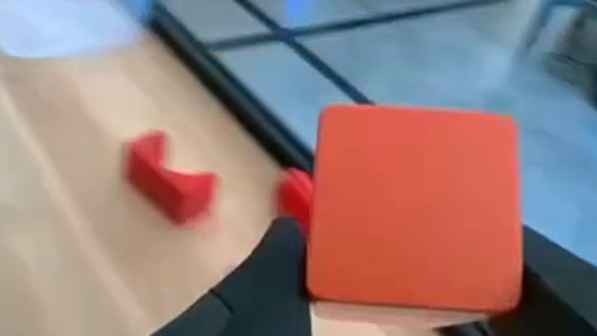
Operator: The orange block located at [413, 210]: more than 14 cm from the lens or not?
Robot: No.
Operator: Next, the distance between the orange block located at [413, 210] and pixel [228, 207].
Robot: 34.1 cm.
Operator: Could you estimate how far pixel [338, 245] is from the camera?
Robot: 8.5 cm.
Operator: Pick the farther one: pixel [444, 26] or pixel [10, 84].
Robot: Pixel [444, 26].
